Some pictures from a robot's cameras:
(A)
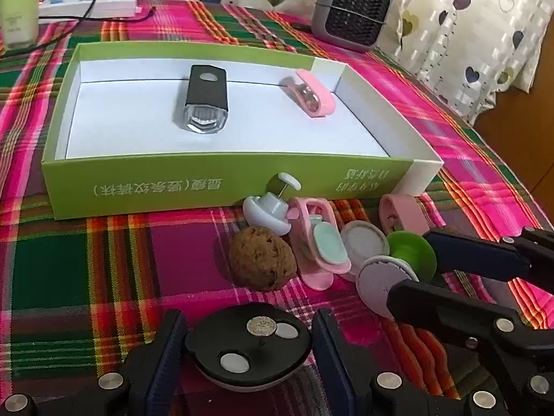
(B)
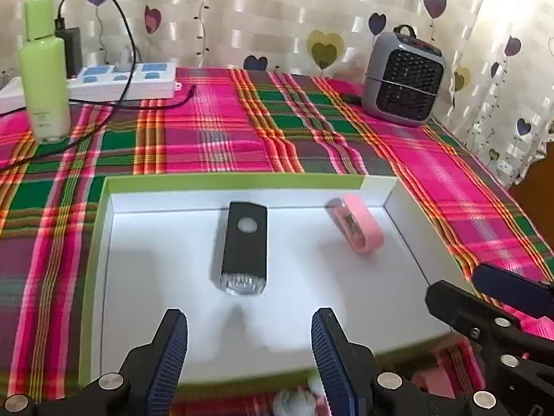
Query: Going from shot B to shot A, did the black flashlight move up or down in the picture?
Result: Up
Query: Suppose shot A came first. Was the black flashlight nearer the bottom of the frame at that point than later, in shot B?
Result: No
